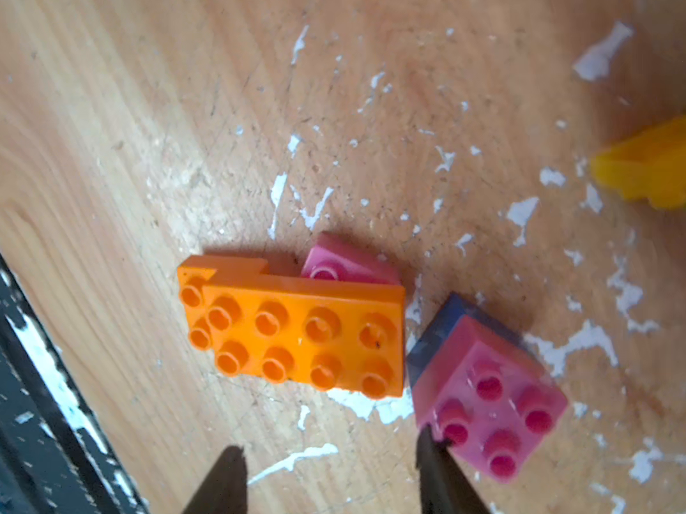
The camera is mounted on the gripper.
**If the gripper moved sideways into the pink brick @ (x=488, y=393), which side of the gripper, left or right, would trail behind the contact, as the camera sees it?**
Left.

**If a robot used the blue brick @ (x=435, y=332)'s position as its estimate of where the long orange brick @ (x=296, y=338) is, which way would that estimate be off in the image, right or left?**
Right.

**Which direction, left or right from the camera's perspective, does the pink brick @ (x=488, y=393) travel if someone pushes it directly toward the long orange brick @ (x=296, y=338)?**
Left.

